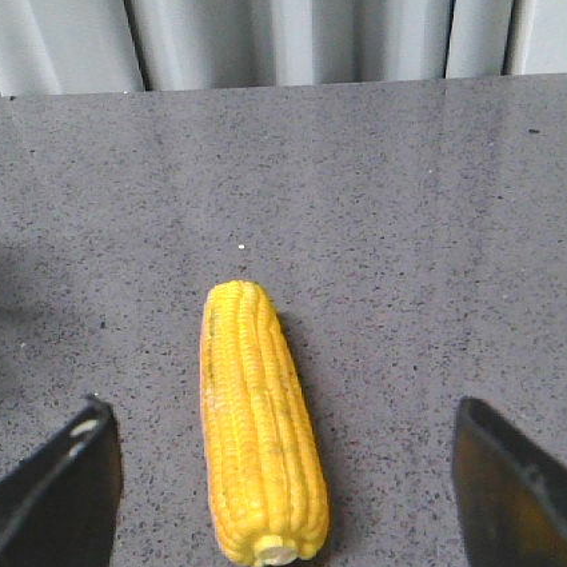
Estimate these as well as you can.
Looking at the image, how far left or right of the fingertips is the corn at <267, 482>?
left by 0.6 cm
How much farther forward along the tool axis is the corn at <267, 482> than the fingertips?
about 11.9 cm
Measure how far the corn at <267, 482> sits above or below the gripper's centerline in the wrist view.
down by 10.3 cm
